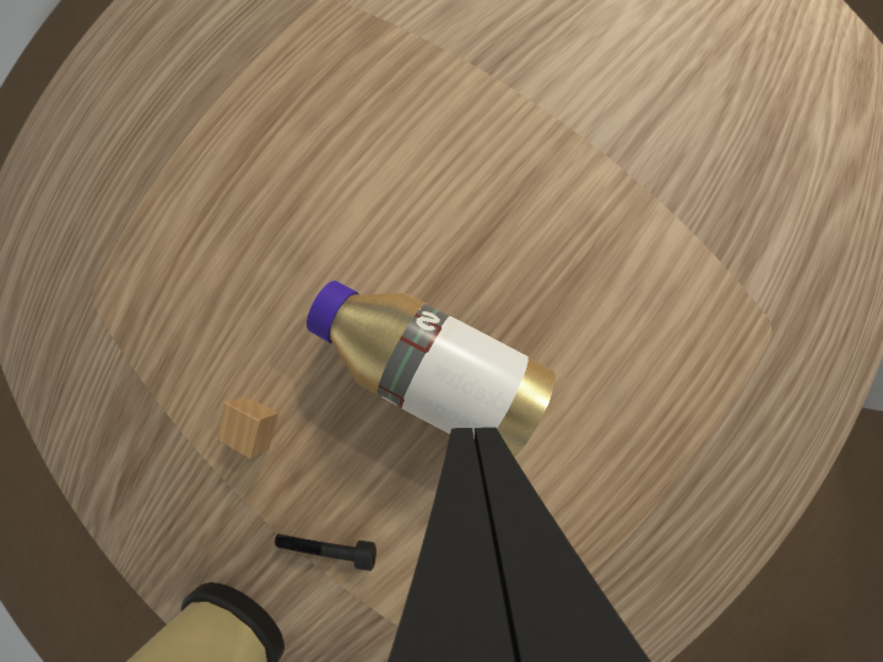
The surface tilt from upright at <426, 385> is 75°.
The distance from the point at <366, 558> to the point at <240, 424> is 10.7 cm.
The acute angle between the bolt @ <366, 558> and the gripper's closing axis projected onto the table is 2°.
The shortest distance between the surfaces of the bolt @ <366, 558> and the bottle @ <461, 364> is 9.1 cm.
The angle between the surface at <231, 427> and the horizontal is 0°.
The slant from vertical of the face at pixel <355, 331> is 61°.
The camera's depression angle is 85°.
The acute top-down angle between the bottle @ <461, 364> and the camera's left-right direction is 28°.
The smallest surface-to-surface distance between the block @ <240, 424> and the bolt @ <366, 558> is 5.6 cm.
